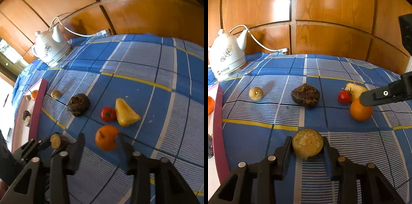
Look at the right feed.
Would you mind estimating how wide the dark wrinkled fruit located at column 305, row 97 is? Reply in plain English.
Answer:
0.045 metres or so.
